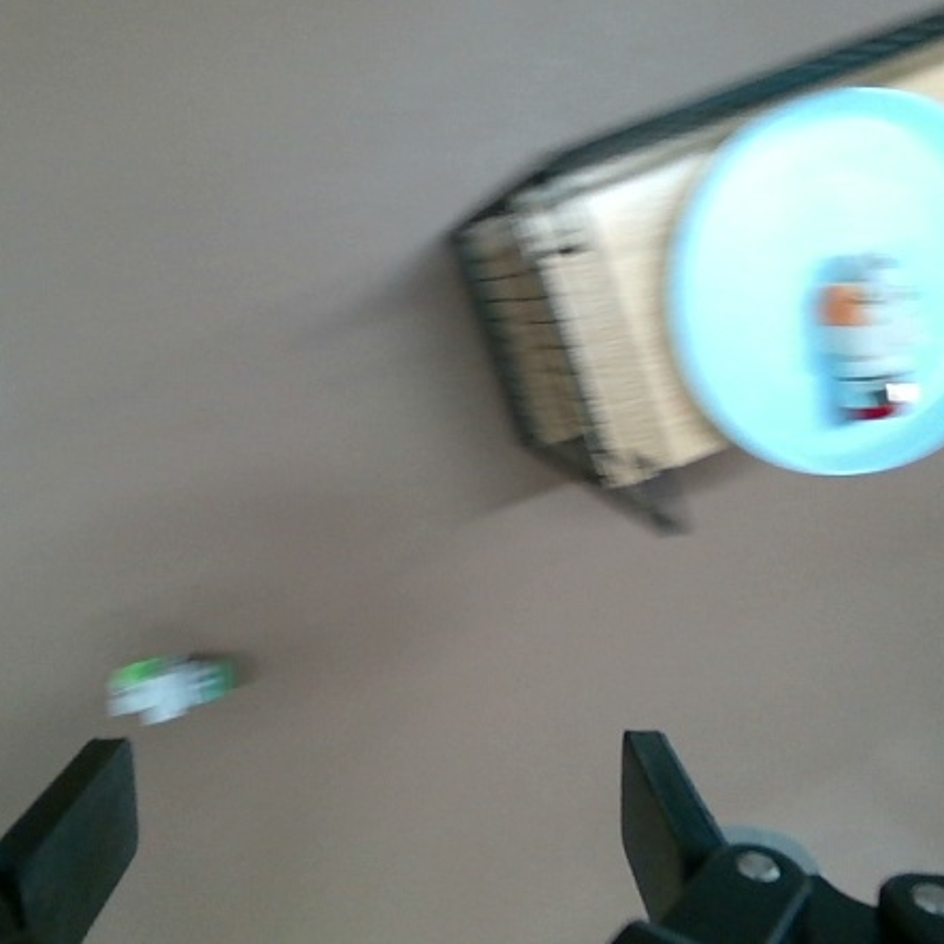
What lateral correction lines the TCP up with the plate at x=847, y=175? (in cm) A rough figure will do. Digits only. Positive means right.

21

How far is the plate at x=847, y=175 in front of your fingers, counting only the direction they point? (in cm) A rough figure will do. Digits only.

26

In the hand cam, gripper up or down to aim squarely at the plate at x=847, y=175?

up

